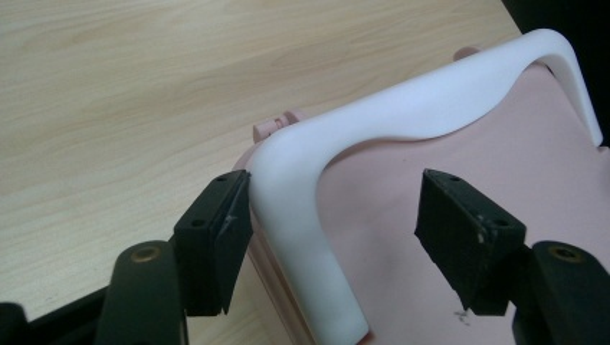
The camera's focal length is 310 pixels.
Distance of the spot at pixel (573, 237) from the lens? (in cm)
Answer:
~17.4 centimeters
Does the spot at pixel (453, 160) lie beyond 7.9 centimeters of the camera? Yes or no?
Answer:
yes
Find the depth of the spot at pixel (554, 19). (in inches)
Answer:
~18.8 inches
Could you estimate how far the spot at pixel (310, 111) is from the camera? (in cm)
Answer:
~30.4 centimeters
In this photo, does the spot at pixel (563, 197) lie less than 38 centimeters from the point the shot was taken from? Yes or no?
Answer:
yes
